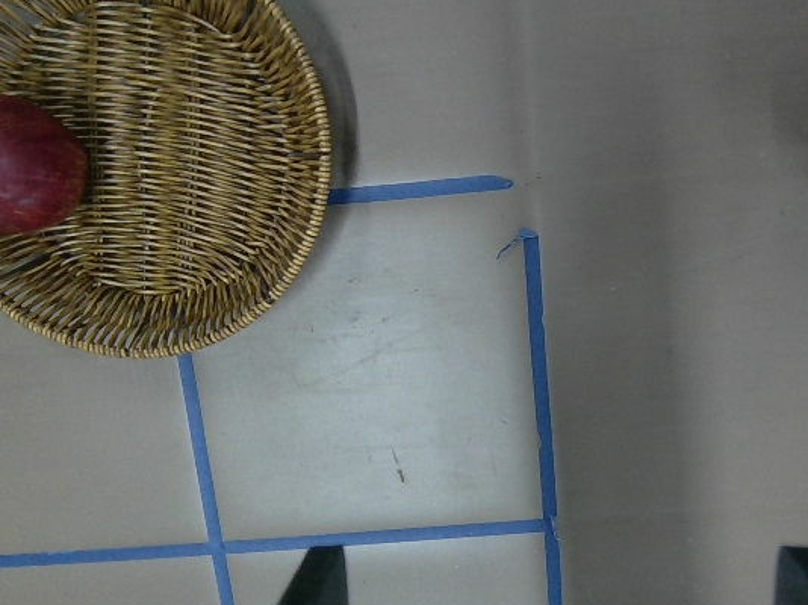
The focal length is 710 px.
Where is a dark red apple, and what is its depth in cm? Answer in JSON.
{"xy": [41, 158], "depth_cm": 38.8}
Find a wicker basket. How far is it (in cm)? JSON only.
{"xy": [179, 74], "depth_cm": 43.2}
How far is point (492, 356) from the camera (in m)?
0.477
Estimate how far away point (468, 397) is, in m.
0.484
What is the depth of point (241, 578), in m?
0.520
